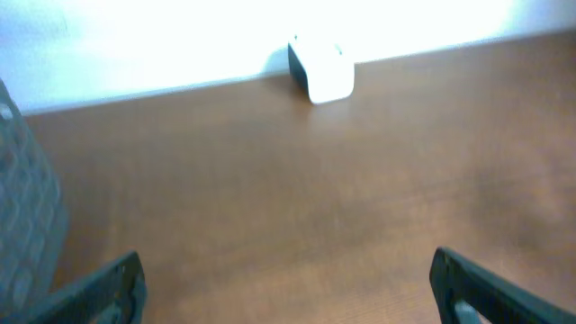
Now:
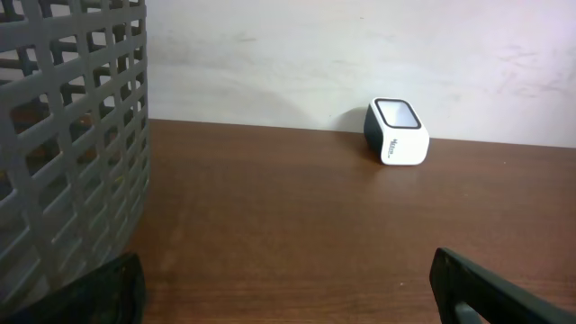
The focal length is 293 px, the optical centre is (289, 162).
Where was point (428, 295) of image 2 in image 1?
[363, 225]
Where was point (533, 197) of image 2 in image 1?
[454, 104]
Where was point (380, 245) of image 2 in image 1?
[316, 189]
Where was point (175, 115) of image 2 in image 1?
[82, 97]
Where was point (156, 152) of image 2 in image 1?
[69, 147]
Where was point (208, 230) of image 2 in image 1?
[143, 219]
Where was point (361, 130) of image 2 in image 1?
[287, 71]
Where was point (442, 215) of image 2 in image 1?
[373, 143]
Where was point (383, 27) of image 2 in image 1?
out of view
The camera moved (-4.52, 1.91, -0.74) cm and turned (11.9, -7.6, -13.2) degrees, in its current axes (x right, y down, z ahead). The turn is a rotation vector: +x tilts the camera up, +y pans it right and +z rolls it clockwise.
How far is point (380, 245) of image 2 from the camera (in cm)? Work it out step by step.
In image 1: (316, 189)
Lens distortion: small
Corrected for the turn = (316, 189) rotated by (-11.9, 7.6, 13.2) degrees = (343, 264)
Shift in x = 343 - 380 = -37 px
Pixels from centre = 343 - 289 = 54 px
Depth = (focal length * move right - pixels from centre * move ahead) / shift = (293 * (-4.52) - 54 * (-0.74)) / (-37) = (-1324.36 - (-39.96)) / (-37) = -1284.4 / (-37) = 34.7 cm
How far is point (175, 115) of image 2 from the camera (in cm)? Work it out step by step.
In image 1: (82, 97)
Lens distortion: small
Corrected for the turn = (82, 97) rotated by (-11.9, 7.6, 13.2) degrees = (152, 125)
Shift in x = 152 - 175 = -23 px
Pixels from centre = 152 - 289 = -137 px
Depth = (focal length * move right - pixels from centre * move ahead) / shift = (293 * (-4.52) - (-137) * (-0.74)) / (-23) = (-1324.36 - 101.38) / (-23) = -1425.74 / (-23) = 62.0 cm
